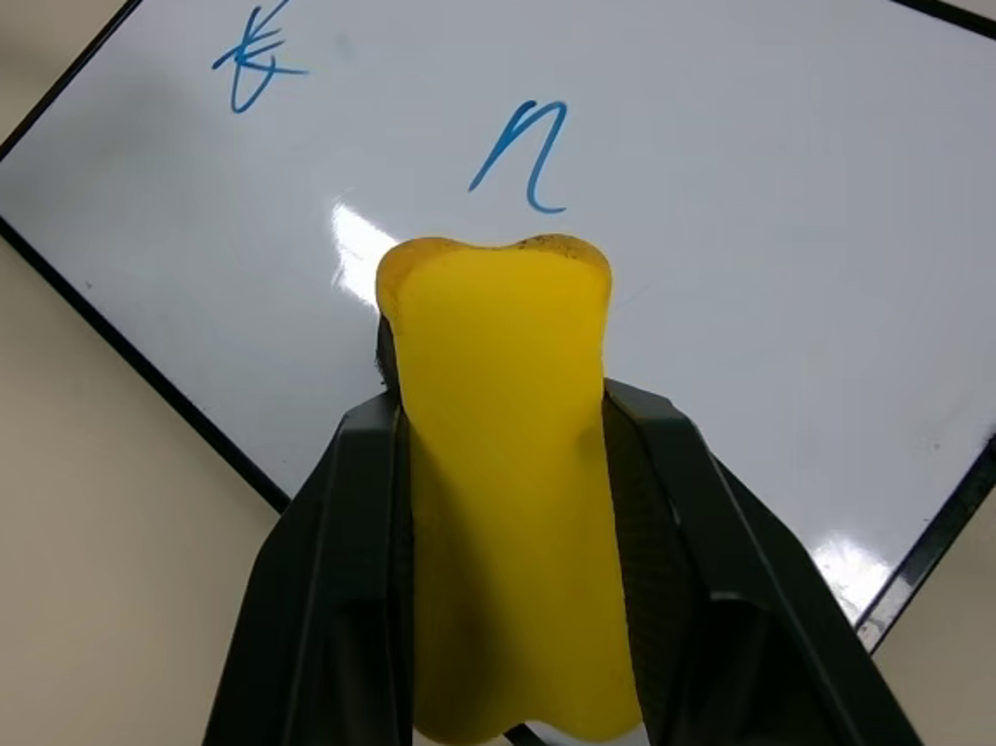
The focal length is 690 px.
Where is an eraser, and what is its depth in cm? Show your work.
Location: (504, 452)
Edge pixels: (491, 248), (525, 723)
Size in the image = sqrt((525 - 491)^2 + (723 - 248)^2) = 476 px
Actual size: about 6.3 cm
Depth = focal length * actual size / size in the image = 690 * 6.3 / 476 = 9.1 cm
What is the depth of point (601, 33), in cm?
19.1
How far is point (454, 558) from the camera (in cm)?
8.9
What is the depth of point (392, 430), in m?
0.084
